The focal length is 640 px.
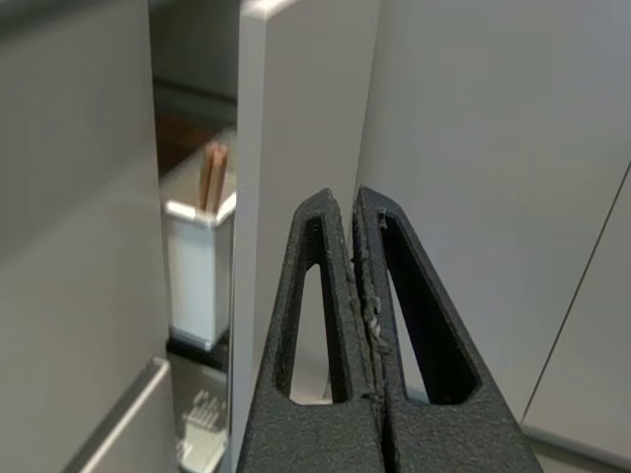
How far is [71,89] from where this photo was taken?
370 millimetres

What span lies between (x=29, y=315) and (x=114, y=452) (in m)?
0.232

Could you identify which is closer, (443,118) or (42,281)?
(42,281)

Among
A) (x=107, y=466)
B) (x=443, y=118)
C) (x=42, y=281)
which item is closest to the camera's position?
(x=42, y=281)

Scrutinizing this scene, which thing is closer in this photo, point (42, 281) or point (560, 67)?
point (42, 281)

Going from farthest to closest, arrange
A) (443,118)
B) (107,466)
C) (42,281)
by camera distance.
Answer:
(443,118)
(107,466)
(42,281)

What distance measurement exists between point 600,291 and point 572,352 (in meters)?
0.113

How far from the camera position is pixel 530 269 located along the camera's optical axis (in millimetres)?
873

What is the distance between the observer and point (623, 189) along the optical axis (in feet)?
2.521

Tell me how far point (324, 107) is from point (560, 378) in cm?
60.2

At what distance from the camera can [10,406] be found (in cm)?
40.4

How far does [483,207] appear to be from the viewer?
84.6 centimetres

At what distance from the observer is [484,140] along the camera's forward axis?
796mm

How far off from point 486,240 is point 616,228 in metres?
0.159

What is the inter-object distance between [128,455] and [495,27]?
0.588 meters

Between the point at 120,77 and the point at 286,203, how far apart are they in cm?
18.9

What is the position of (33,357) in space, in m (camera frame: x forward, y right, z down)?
(0.412, -0.184, 0.078)

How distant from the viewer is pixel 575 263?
0.845 meters

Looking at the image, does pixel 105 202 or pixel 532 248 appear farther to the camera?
pixel 532 248

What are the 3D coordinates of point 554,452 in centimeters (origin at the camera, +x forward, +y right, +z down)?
(107.5, 39.0, 35.5)

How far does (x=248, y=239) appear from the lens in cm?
50.9

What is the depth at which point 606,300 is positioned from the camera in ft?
2.808

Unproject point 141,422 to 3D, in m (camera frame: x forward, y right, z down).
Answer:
(0.616, -0.169, 0.178)
